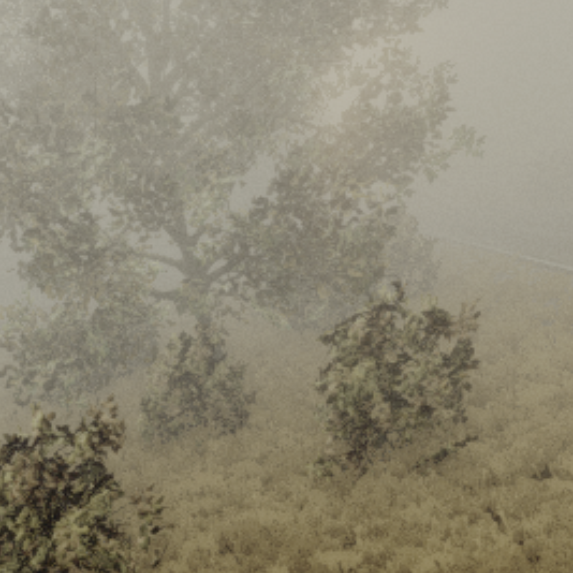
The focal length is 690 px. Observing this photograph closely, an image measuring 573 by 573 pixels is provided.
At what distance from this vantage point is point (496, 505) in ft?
33.5

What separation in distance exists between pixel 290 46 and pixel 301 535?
46.3 feet

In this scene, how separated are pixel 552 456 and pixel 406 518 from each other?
3.10 meters

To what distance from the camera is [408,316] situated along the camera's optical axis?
1246 cm

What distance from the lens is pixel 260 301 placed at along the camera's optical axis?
18326mm

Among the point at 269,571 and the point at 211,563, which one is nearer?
the point at 269,571

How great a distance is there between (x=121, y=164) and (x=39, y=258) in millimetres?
3181

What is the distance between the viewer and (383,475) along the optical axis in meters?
11.5

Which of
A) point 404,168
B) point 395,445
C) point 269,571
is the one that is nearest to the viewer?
point 269,571

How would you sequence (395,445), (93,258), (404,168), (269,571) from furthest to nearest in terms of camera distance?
(404,168) → (93,258) → (395,445) → (269,571)

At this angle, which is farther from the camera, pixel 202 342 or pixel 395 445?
pixel 202 342

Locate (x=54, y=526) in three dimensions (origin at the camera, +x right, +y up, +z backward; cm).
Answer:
(-269, -279, -734)

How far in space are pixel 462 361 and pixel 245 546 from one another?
16.0 ft

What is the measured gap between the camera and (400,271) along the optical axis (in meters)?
28.2

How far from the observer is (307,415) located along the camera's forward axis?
15.3 m

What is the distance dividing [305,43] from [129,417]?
1164cm

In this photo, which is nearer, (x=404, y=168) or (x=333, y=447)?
(x=333, y=447)

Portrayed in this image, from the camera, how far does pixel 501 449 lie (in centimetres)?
1249

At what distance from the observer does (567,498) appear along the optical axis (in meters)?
9.89

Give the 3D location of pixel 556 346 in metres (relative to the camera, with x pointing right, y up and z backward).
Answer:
(6.11, -1.55, -17.12)

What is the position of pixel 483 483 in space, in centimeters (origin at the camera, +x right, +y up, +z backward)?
(305, -318, -1110)
